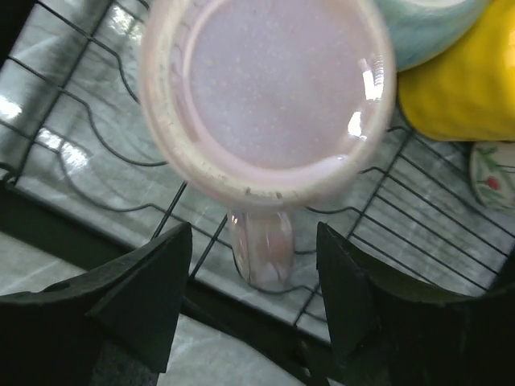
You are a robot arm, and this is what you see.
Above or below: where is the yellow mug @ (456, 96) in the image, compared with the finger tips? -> In the image, the yellow mug @ (456, 96) is above the finger tips.
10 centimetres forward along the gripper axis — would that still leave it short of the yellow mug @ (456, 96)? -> No.
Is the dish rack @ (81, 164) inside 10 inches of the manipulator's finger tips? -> Yes.
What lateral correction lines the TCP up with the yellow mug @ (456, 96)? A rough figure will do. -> The sideways correction needed to align the end effector with the yellow mug @ (456, 96) is 11 centimetres right.
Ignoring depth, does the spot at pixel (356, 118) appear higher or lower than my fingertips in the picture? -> In the picture, the spot at pixel (356, 118) appears higher than the fingertips.
